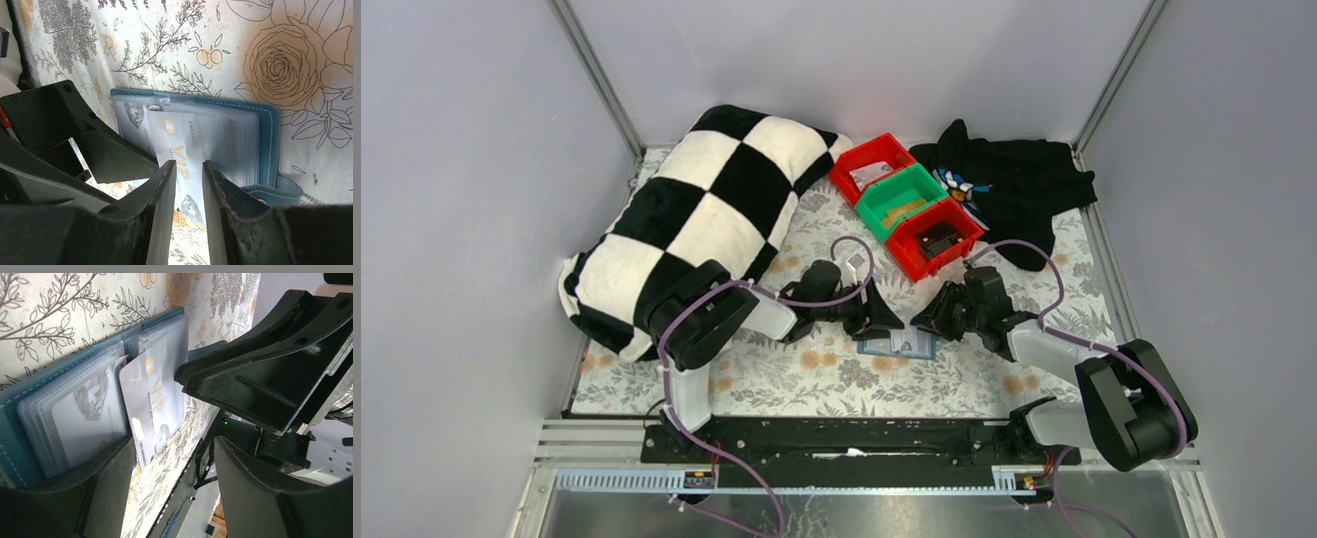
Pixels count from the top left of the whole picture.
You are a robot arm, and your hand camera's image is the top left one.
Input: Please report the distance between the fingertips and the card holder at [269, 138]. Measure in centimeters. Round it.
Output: 5cm
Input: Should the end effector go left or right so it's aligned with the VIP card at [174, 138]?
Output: Left
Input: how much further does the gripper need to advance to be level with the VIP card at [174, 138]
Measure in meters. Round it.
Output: 0.02m
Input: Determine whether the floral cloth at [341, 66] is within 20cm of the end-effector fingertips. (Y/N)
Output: Y
